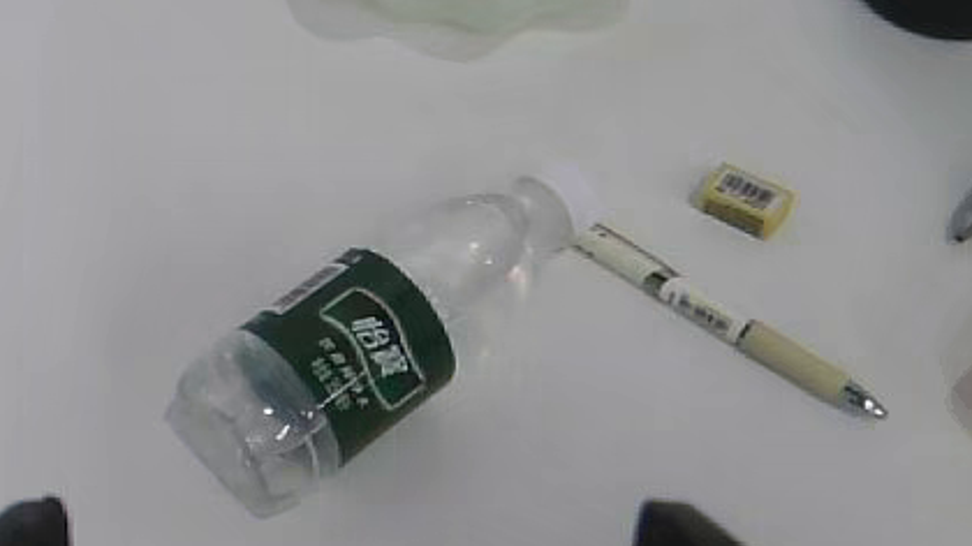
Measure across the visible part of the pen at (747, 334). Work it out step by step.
Real size ≈ 12.7 cm
Endpoints: (583, 234), (886, 418)
Size in the image = √((886 - 583)² + (418 - 234)²) = 354 px
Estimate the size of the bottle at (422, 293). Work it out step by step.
Real size ≈ 18.0 cm
Endpoints: (203, 464), (579, 171)
Size in the image = √((579 - 203)² + (464 - 171)²) = 477 px
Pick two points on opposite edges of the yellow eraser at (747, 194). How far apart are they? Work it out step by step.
Real size ≈ 2.4 cm
Endpoints: (733, 226), (757, 176)
Size in the image = √((757 - 733)² + (226 - 176)²) = 55 px
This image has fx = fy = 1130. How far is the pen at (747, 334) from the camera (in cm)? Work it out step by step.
Distance = focal length × real size / size in the image = 1130 × 12.7 / 354 = 40.5 cm
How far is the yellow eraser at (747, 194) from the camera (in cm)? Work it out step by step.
Distance = focal length × real size / size in the image = 1130 × 2.4 / 55 = 49.3 cm
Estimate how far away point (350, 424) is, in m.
0.366
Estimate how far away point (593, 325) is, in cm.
43.8
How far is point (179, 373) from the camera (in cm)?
43.4
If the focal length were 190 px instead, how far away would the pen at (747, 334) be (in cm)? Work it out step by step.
Distance = focal length × real size / size in the image = 190 × 12.7 / 354 = 6.8 cm
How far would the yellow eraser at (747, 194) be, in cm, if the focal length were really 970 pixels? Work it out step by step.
Distance = focal length × real size / size in the image = 970 × 2.4 / 55 = 42.3 cm
